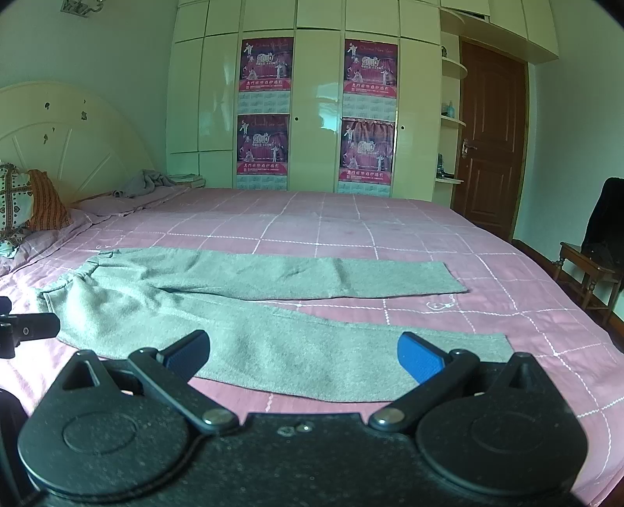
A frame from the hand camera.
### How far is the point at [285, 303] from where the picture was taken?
It's about 50.2cm away.

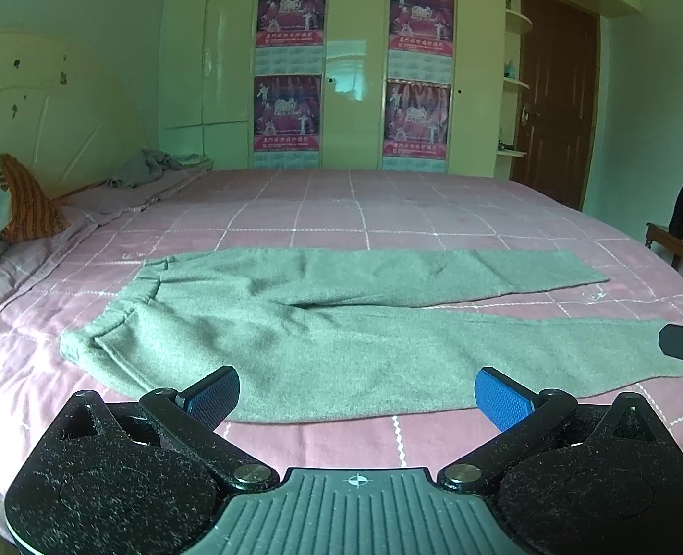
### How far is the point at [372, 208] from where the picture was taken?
It's about 95.0cm away.

